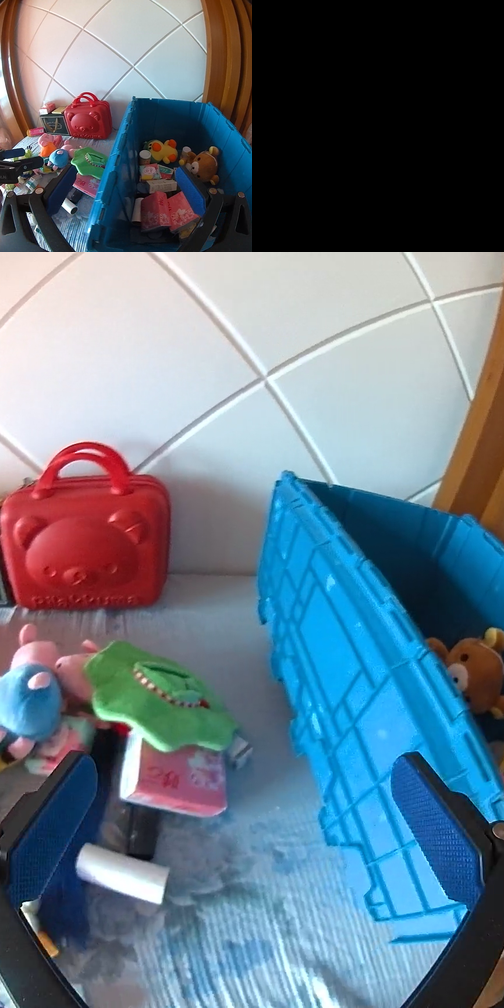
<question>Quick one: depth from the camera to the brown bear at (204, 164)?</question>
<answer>Somewhere near 35.2 cm.</answer>
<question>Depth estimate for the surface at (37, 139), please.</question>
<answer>Close to 80.1 cm.</answer>
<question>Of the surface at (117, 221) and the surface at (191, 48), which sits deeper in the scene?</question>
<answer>The more distant is the surface at (191, 48).</answer>
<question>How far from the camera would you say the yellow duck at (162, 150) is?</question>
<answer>Its depth is about 55.4 cm.</answer>
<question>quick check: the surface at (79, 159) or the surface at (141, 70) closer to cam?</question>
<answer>The surface at (79, 159) is nearer the lens.</answer>
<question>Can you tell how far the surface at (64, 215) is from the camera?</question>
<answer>The camera is 34.0 cm from the surface at (64, 215).</answer>
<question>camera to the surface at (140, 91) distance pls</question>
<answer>It's 72.2 cm away.</answer>
